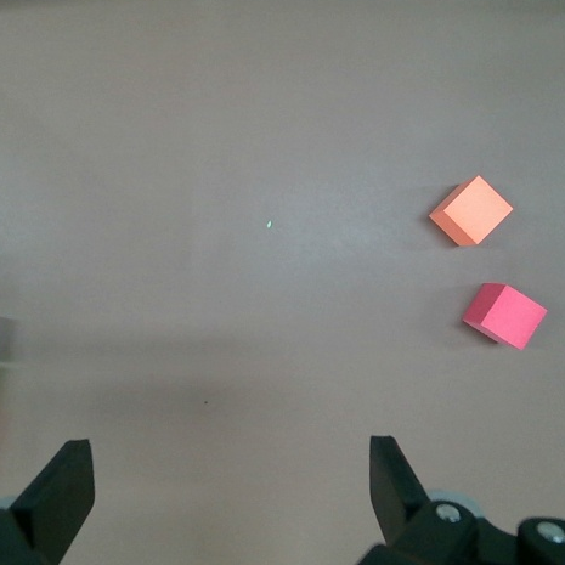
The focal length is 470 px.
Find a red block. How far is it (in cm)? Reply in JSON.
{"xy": [503, 316], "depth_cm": 58.1}
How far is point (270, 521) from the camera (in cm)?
64.7
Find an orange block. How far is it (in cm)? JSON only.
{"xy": [469, 212], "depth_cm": 57.7}
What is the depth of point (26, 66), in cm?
64.2
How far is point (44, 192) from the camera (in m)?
0.644
